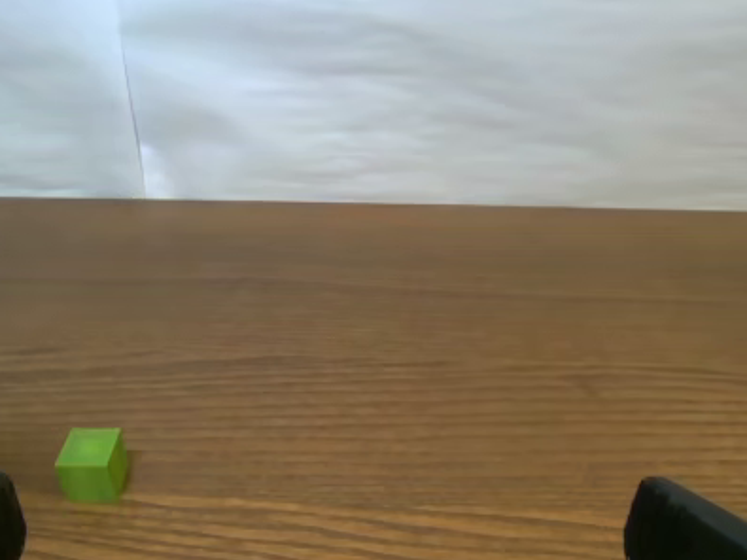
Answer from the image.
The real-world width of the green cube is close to 3.5 cm.
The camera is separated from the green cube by 30.7 cm.
